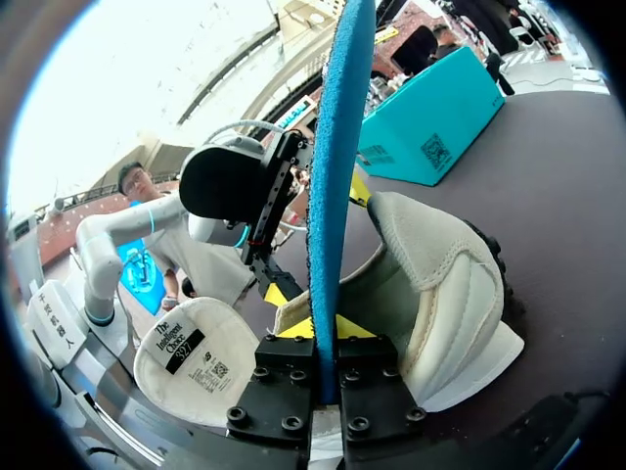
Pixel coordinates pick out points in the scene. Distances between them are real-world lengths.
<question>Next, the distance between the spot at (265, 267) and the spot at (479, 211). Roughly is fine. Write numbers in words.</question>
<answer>twenty-two centimetres</answer>
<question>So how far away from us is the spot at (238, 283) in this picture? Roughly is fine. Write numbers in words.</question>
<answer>eighty-eight centimetres</answer>
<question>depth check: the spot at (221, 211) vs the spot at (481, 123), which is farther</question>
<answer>the spot at (481, 123)</answer>
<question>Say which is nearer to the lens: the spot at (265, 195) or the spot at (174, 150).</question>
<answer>the spot at (265, 195)</answer>
